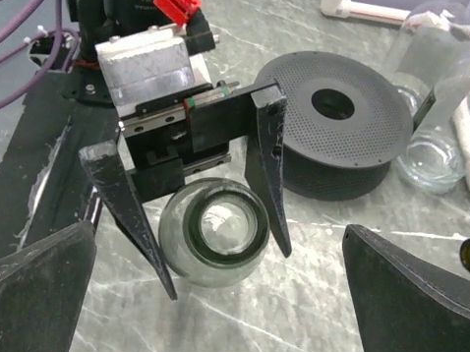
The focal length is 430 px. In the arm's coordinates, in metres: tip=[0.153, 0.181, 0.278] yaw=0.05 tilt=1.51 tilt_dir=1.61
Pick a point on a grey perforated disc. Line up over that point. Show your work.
Grey perforated disc: pixel (348, 115)
Spot straight below the gripper: (216, 236)
Gap right in the picture ≈ 0.182 m
Gap up in the picture ≈ 0.313 m
Picture right, in the arm's axes = (cos(yaw), sin(yaw)) = (cos(0.05), sin(0.05)) = (0.999, 0.050)
Picture up, in the arm's axes = (-sin(yaw), cos(yaw)) = (-0.050, 0.999)
Move = gap right × picture right + gap up × picture up = 0.182 × (0.999, 0.050) + 0.313 × (-0.050, 0.999) = (0.166, 0.322) m
Goal = tip + move = (0.153, 0.181) + (0.166, 0.322) = (0.319, 0.503) m
Length of the move = √(0.166² + 0.322²) = 0.362 m
Lined up already (within 0.02 m)? 0.362 ≥ 0.02, so no
